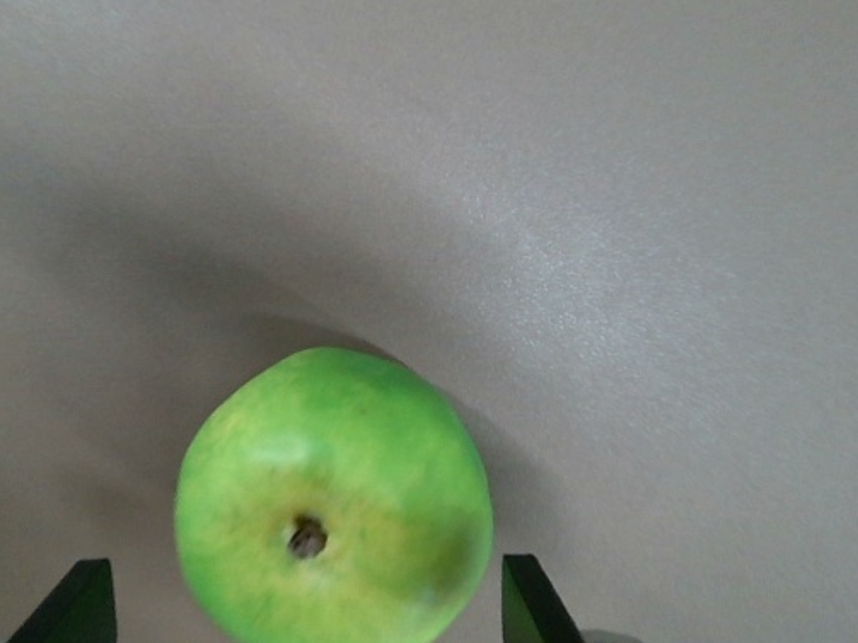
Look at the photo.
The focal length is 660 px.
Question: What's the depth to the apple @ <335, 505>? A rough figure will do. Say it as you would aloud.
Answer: Fourteen centimetres

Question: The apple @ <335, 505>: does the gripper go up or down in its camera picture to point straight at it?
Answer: Up

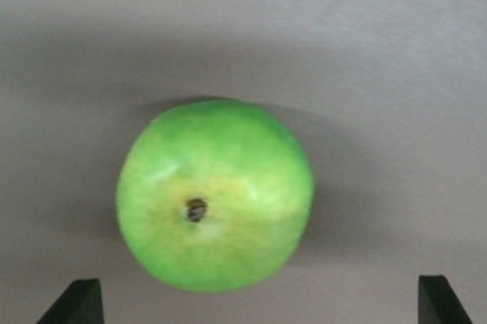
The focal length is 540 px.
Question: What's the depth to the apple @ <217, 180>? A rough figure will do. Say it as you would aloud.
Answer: Twenty centimetres

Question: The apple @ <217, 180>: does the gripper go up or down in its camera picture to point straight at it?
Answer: Up

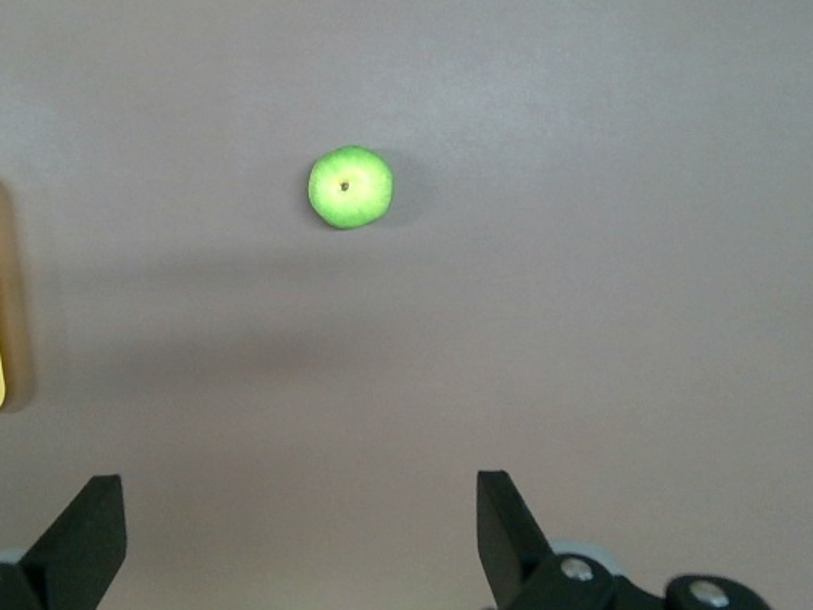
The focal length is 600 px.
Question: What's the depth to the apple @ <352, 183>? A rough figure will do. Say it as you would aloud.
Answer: Fifty-four centimetres

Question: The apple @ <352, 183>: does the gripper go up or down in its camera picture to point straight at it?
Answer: Up

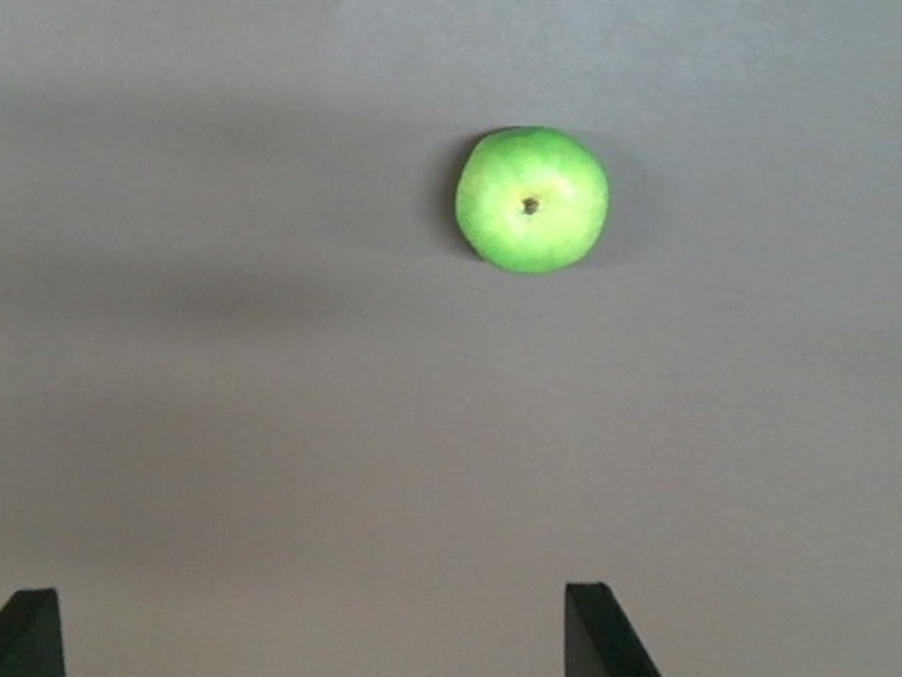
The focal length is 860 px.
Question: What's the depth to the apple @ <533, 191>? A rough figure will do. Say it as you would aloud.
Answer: Forty-two centimetres

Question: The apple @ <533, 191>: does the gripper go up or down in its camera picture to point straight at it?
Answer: Up

